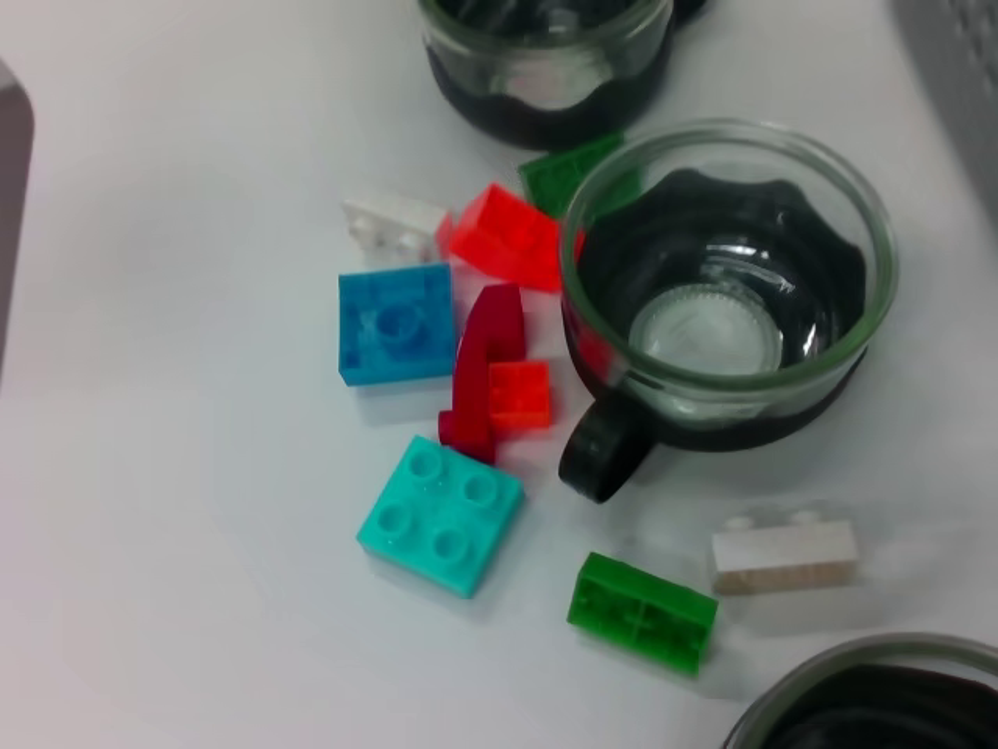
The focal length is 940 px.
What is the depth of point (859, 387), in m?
0.25
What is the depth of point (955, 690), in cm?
18.3
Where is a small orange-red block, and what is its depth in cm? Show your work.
Pixel: (520, 395)
Endpoints: (520, 362), (520, 428)
Span in pixels = 428 - 362 = 66 px
Physical span ≈ 1.7 cm
Distance from the camera = focal length · physical span / span in pixels = 940 · 1.7 / 66 = 24.2 cm
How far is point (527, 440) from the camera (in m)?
0.25
